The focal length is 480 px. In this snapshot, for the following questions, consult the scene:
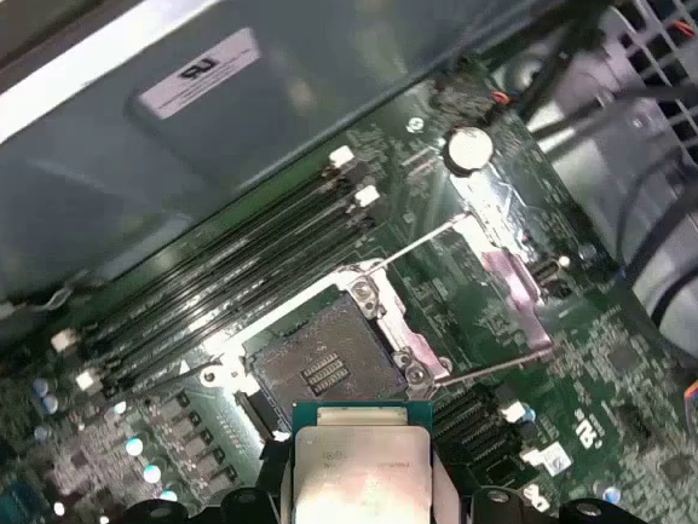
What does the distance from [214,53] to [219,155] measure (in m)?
0.062

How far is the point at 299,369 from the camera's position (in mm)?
221

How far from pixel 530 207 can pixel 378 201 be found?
0.075m

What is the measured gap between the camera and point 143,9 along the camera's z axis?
0.258 feet

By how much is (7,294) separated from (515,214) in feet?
0.712

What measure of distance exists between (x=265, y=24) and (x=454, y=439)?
0.189 metres

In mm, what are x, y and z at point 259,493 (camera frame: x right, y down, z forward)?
(-21, 53, 107)

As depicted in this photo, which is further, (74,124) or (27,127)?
(74,124)

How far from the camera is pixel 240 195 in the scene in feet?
0.738

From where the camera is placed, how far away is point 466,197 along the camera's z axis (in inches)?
9.04

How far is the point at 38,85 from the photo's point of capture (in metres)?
0.078

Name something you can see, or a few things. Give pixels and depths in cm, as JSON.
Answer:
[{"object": "open socket", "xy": [318, 362], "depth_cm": 22.1}, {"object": "motherboard", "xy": [628, 379], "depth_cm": 22.9}]

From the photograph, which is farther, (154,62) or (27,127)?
(154,62)

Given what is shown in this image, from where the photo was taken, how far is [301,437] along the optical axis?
14.4 centimetres

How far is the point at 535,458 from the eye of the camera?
205 mm

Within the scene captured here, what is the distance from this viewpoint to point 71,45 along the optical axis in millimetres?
78

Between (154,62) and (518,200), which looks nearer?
(154,62)

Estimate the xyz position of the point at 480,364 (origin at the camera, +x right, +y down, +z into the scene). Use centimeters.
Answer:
(6.2, 4.9, 22.7)
